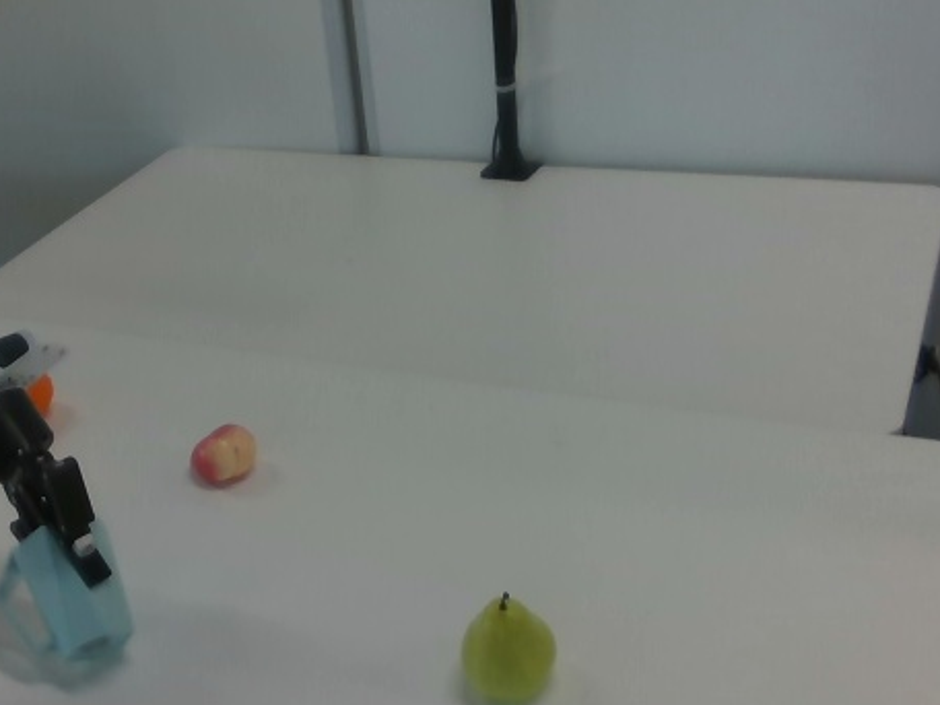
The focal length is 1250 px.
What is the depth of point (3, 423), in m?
1.034
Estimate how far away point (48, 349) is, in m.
1.062
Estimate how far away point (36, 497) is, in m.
1.036
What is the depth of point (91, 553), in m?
1.035
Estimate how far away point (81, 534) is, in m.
1.036
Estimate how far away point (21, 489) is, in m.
1.036
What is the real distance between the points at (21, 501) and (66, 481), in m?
0.068
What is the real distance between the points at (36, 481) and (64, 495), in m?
0.034
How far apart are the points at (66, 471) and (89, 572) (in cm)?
8.8
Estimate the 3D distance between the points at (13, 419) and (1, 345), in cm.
6.2
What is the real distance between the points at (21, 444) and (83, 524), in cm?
8.4
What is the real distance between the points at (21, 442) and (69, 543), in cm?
9.2
